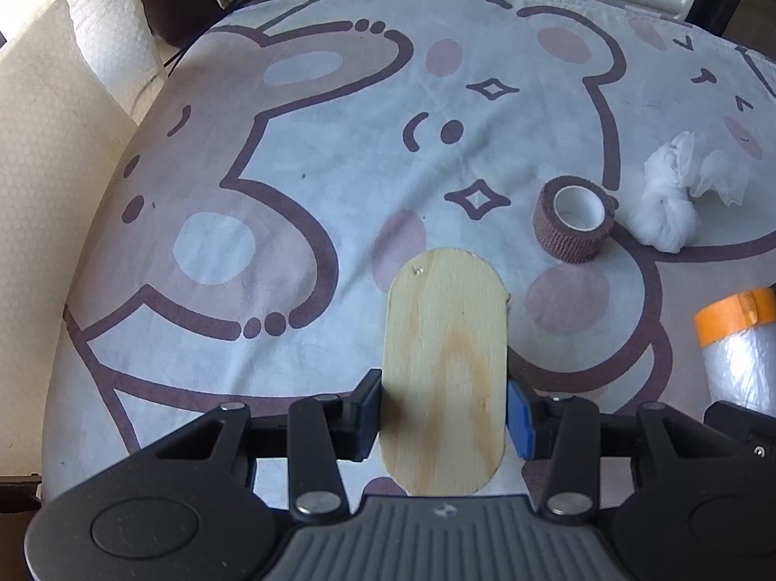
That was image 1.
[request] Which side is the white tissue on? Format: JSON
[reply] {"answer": "right"}
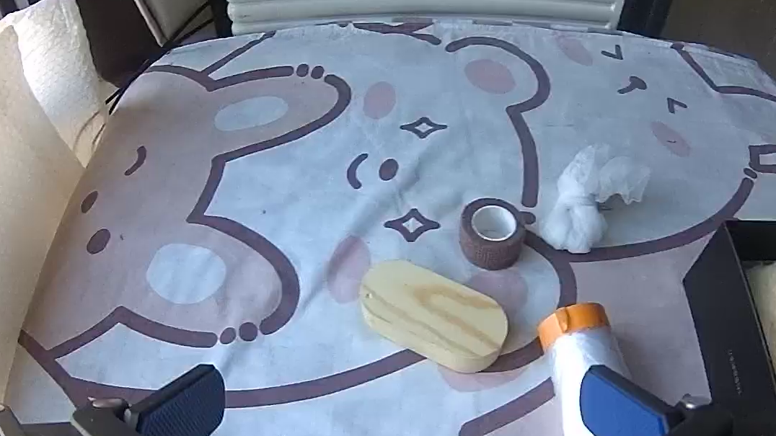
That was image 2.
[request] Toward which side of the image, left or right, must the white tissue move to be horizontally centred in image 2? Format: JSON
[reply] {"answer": "left"}
